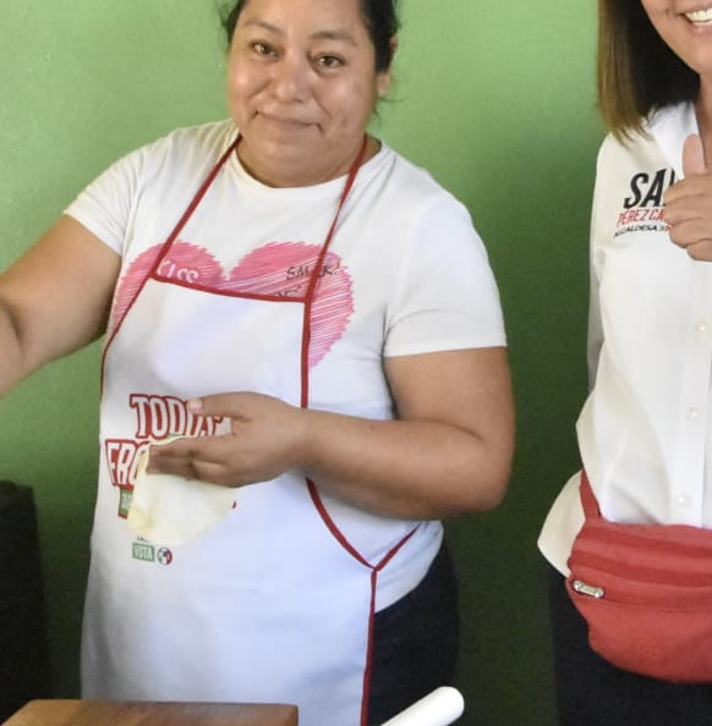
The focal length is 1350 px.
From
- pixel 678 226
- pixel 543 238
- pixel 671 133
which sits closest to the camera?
pixel 678 226

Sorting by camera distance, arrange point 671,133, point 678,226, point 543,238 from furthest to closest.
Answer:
point 543,238
point 671,133
point 678,226

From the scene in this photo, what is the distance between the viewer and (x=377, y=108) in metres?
1.78

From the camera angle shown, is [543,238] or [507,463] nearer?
[507,463]

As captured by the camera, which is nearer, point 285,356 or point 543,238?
point 285,356

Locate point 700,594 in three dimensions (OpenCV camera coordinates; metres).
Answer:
(0.33, 0.22, 1.27)

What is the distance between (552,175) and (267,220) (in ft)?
1.52

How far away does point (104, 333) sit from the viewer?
167 centimetres

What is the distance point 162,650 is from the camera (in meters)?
1.48

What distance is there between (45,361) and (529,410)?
0.67 metres

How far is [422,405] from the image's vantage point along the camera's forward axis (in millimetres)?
1466

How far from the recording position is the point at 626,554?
4.37ft

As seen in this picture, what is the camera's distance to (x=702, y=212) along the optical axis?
115 cm

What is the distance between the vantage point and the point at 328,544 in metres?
1.49

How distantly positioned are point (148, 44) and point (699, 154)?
0.86m

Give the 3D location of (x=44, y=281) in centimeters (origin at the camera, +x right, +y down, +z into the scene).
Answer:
(-36, -9, 156)

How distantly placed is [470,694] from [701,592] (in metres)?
0.71

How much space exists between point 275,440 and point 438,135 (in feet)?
2.15

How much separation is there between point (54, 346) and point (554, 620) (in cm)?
66

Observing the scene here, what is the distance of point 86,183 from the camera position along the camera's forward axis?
1937mm

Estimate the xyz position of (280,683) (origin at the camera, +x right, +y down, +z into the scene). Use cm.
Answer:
(-8, 35, 147)

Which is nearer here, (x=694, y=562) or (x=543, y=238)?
(x=694, y=562)

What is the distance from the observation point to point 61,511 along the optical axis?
200 cm
